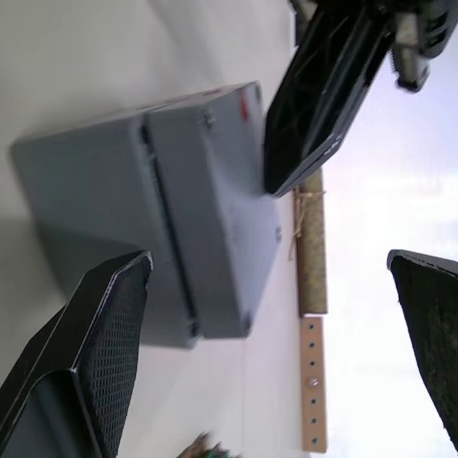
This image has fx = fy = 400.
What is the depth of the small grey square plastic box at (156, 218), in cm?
11.2
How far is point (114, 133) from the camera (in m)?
0.10
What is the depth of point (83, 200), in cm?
10.7
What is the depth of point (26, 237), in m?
0.11
